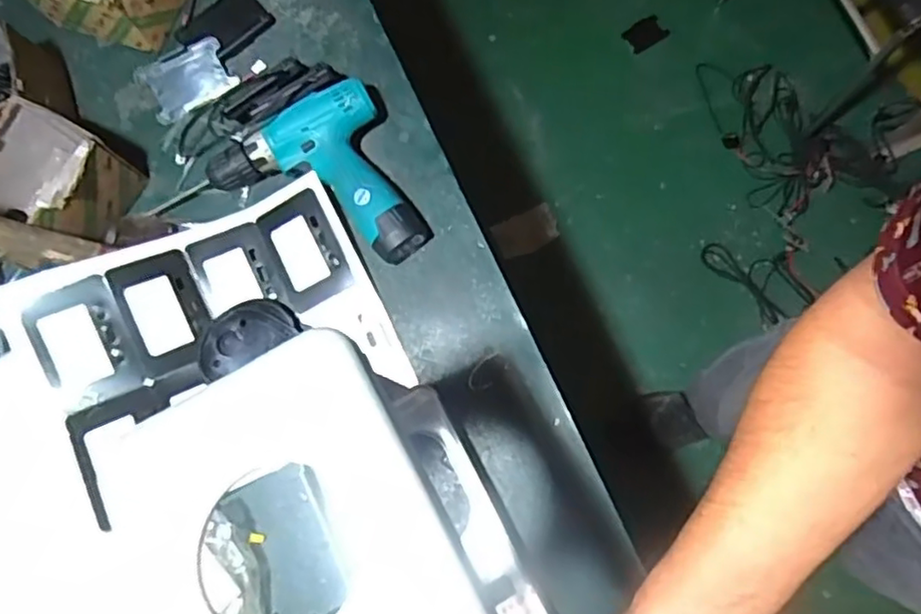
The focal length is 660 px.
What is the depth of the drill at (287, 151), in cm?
65.9
